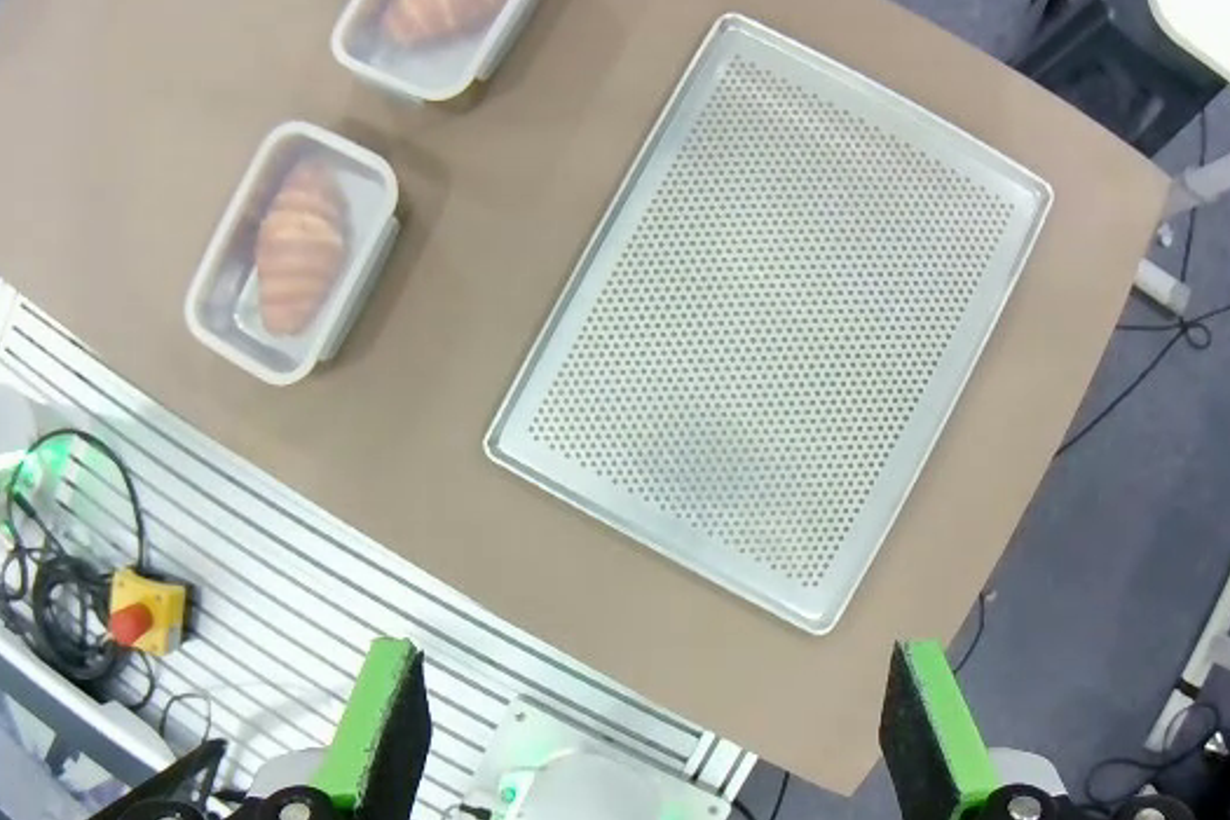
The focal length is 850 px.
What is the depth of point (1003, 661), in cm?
149.2
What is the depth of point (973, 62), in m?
0.631
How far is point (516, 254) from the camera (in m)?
0.655
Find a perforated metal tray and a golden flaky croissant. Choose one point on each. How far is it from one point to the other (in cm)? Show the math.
Perforated metal tray: pixel (736, 390), depth ≈ 64.6 cm
Golden flaky croissant: pixel (301, 242), depth ≈ 62.7 cm
Gap in the image plane ≈ 36.4 cm
Depth gap = 64.6 - 62.7 = 1.9 cm
Distance = sqrt(gap in the image plane^2 + depth gap^2) = sqrt(36.4^2 + 1.9^2) = 36.4 cm
